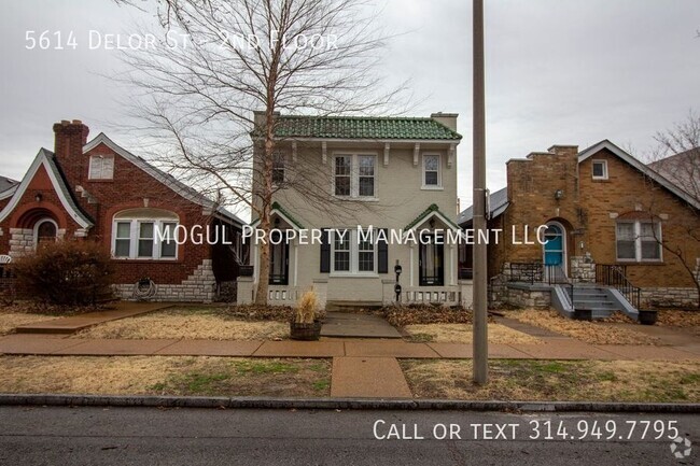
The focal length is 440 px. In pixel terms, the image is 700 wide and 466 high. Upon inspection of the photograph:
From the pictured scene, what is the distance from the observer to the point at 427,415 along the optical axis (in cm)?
539

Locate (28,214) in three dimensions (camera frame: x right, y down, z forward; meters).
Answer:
(-12.53, -0.71, 17.27)

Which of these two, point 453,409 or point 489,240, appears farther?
point 489,240

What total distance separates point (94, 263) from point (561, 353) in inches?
513

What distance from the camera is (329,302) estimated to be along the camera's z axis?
15.9 m

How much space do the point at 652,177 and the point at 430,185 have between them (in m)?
9.03

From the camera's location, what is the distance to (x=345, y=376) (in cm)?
668

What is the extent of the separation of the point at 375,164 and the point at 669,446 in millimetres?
13758

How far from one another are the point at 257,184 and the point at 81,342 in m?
7.44

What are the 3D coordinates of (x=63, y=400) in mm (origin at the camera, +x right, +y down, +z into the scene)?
(-3580, 2096, 5527)

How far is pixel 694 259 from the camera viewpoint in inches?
713

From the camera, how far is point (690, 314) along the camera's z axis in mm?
15477

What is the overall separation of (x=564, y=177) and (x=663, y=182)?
3.88 meters

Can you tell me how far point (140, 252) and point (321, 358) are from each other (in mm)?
12521

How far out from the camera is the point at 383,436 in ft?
15.6

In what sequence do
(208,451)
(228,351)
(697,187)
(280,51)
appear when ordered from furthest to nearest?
(697,187), (280,51), (228,351), (208,451)

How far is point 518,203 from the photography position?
1792 cm

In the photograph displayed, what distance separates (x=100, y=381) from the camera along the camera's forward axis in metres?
6.16

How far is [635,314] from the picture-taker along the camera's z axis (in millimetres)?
14008

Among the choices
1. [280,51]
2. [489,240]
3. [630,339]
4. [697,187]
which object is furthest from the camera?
[489,240]

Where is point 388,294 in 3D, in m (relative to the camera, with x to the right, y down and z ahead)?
(1.29, 2.07, 14.94)

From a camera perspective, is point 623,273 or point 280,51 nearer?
point 280,51
